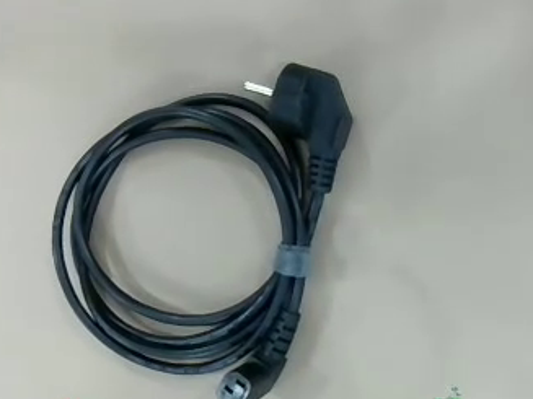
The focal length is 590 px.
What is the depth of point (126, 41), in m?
0.33
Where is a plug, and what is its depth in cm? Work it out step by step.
Position in the image: (312, 114)
Endpoints: (289, 136), (345, 99)
Size in pixels = √((345 - 289)² + (136 - 99)²) = 67 px
True size ≈ 3.4 cm
Depth = focal length × true size / size in pixels = 590 × 3.4 / 67 = 29.9 cm
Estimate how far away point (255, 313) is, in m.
0.31
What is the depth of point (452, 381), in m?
0.29
